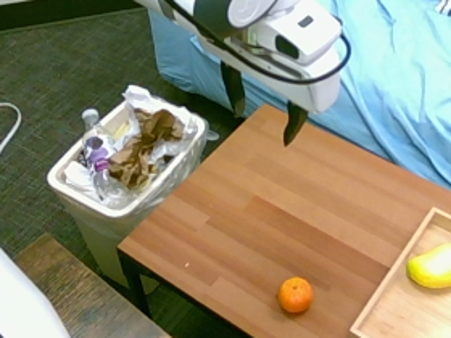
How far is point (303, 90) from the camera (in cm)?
76.1
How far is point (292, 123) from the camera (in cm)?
82.8
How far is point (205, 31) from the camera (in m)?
0.614
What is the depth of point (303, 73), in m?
0.746
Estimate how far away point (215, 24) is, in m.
0.605
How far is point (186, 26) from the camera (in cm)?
63.2
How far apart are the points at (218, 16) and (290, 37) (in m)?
0.127
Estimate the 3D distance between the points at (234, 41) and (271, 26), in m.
0.088
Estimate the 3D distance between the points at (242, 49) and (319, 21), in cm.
11.3
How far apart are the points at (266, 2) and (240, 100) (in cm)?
26.8
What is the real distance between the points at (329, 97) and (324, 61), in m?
0.047
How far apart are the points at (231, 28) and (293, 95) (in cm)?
18.7
